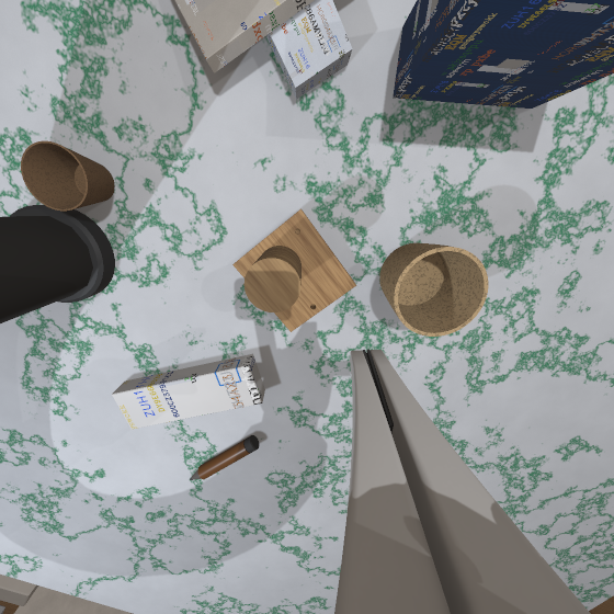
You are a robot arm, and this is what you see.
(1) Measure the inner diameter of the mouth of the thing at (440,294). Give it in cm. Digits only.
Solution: 6.8
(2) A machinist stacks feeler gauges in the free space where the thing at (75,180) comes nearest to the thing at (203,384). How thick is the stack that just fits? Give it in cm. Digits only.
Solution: 17.8
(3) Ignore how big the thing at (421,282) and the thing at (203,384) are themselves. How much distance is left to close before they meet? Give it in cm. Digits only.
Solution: 15.3
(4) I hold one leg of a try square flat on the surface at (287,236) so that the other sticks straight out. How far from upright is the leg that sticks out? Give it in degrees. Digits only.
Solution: 0
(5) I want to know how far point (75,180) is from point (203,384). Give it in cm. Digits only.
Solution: 22.2
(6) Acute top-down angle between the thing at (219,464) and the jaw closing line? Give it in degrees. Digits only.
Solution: 34
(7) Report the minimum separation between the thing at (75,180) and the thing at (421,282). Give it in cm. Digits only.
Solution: 24.9
